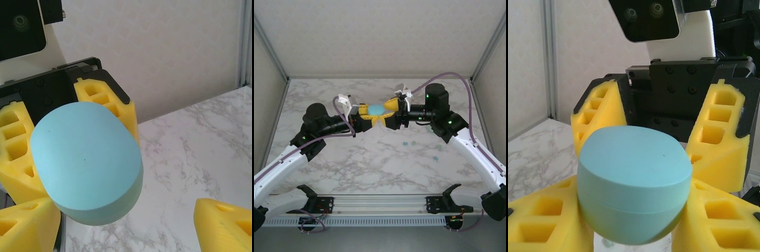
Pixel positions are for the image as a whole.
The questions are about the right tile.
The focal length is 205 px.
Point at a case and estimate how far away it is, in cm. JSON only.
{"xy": [634, 184], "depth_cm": 5.5}
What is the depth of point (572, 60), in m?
0.786
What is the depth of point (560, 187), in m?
0.076
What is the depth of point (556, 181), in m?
0.562
